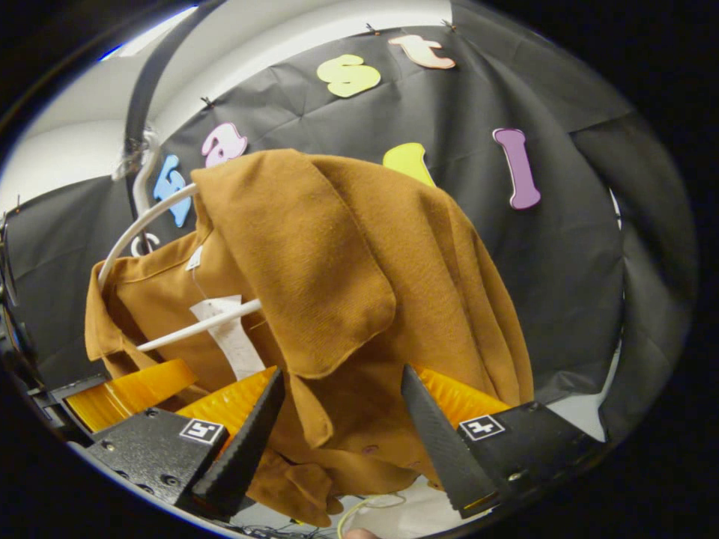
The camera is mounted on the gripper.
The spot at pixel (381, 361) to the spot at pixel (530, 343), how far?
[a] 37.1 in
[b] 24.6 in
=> a
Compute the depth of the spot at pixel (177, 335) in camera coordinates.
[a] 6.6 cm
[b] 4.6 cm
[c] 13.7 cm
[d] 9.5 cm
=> c
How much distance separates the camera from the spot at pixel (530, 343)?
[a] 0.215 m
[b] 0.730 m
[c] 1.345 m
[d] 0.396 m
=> b
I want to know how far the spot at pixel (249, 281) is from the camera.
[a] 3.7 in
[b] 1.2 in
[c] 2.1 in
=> a
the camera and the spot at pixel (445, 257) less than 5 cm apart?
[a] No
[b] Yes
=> a
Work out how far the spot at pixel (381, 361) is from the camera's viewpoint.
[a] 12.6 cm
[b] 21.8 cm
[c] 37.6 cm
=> a
